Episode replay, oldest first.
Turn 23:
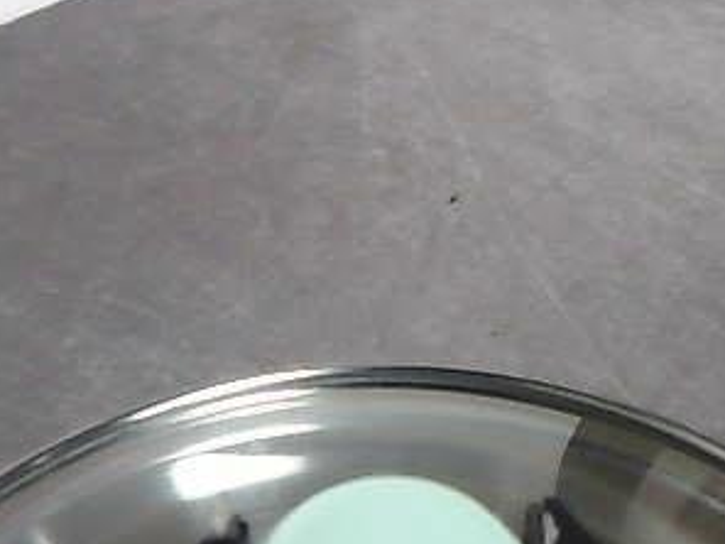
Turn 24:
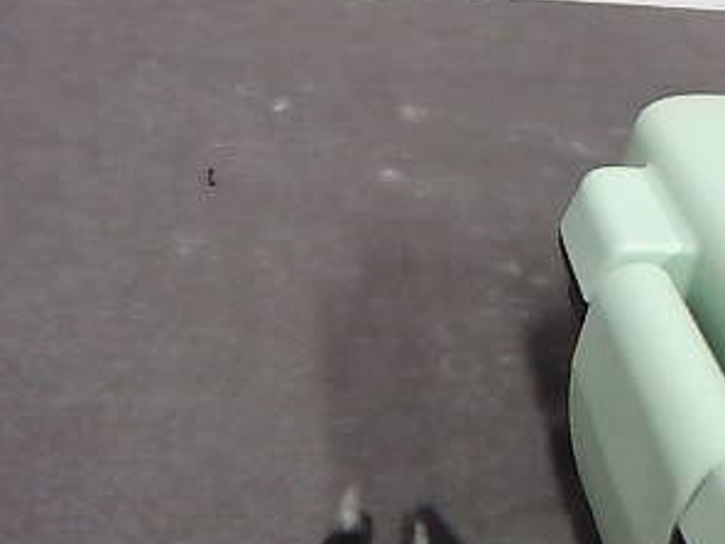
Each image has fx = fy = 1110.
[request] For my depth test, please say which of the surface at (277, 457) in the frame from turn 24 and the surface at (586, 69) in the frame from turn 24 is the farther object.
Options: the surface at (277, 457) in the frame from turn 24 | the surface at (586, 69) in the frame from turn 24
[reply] the surface at (586, 69) in the frame from turn 24
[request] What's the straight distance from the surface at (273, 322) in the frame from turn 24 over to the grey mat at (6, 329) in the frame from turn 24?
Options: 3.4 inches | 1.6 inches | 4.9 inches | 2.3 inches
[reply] 3.4 inches
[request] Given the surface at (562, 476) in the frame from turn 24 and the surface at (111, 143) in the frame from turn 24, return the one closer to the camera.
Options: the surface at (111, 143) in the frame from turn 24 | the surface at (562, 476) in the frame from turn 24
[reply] the surface at (562, 476) in the frame from turn 24
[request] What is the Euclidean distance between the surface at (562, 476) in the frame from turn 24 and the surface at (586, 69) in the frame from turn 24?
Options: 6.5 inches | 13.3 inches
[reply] 13.3 inches
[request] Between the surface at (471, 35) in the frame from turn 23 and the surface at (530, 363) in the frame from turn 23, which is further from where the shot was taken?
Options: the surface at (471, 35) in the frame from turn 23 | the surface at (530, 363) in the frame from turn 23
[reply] the surface at (471, 35) in the frame from turn 23
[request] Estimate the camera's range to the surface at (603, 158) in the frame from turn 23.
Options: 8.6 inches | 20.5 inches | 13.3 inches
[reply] 20.5 inches
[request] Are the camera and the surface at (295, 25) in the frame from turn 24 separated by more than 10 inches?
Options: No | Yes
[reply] Yes
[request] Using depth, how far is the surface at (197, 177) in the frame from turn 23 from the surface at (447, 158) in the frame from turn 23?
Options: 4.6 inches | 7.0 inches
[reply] 4.6 inches
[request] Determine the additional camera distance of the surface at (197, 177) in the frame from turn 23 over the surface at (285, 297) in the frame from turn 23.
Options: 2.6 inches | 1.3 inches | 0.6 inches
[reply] 2.6 inches
